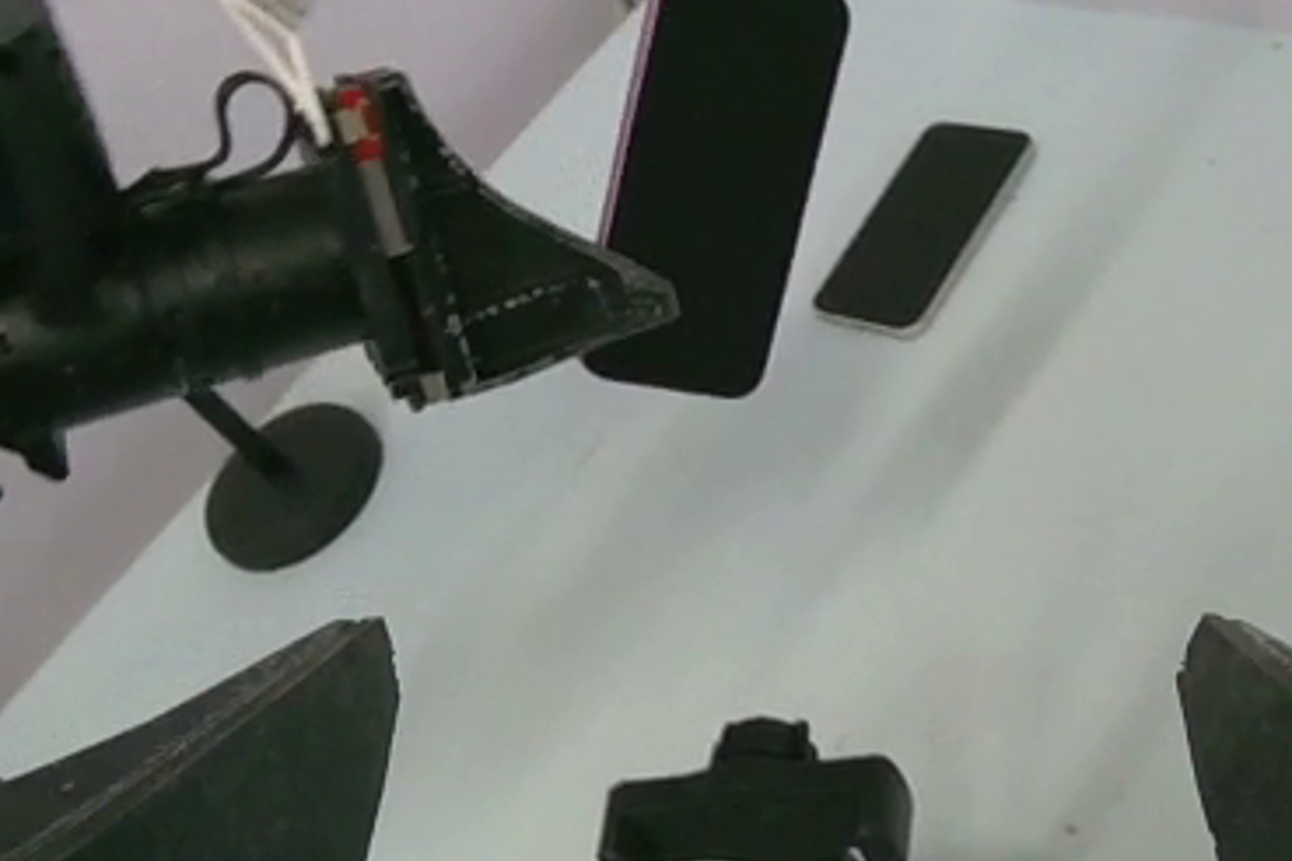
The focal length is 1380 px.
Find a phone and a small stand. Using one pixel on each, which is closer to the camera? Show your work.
Phone: pixel (737, 71), depth ≈ 45.5 cm
Small stand: pixel (302, 467), depth ≈ 78.6 cm
Compare the depths: 45.5 < 78.6
Closer: phone
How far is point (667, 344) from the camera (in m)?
0.482
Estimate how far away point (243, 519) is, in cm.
77.9
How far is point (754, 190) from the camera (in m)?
0.473
